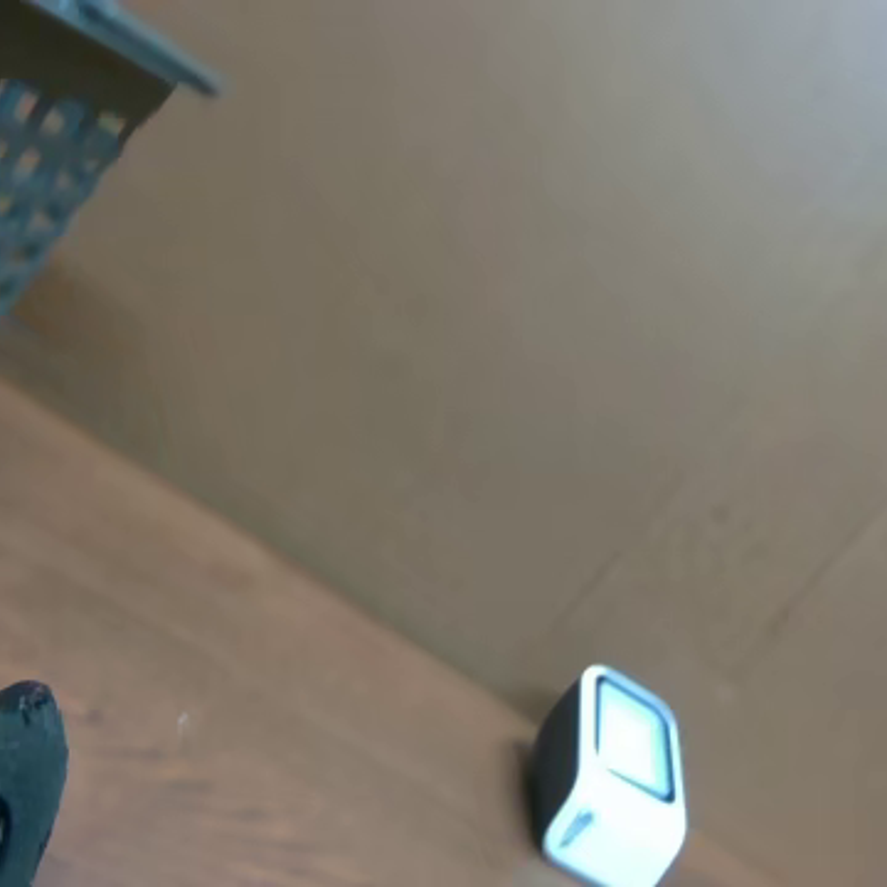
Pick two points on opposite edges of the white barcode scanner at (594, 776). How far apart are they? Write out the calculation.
Physical size ≈ 10.5 cm
Edge pixels: (530, 776), (681, 776)
Apparent size = 681 − 530 = 151 px
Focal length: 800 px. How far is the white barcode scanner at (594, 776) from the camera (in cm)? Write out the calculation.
Depth = focal length × physical size ÷ apparent size = 800 × 10.5 ÷ 151 = 55.6 cm
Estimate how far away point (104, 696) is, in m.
0.401
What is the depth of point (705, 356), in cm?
61.6
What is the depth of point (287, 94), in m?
0.593
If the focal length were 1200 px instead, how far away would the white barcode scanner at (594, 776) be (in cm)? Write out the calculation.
Depth = focal length × physical size ÷ apparent size = 1200 × 10.5 ÷ 151 = 83.4 cm
